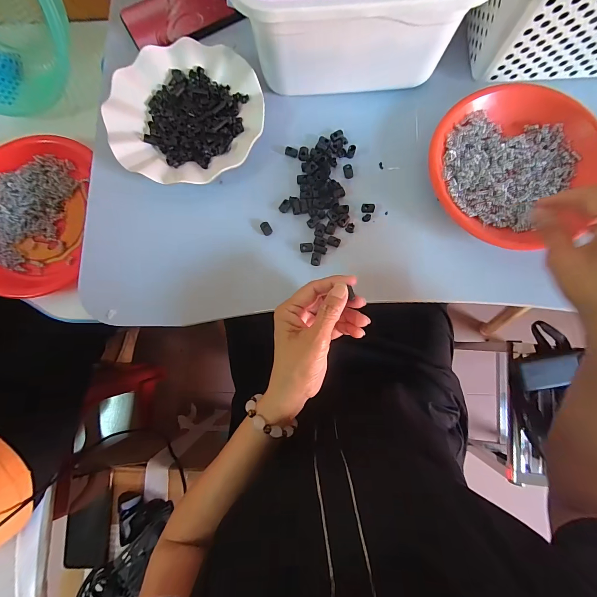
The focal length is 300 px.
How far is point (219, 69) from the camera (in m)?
0.355
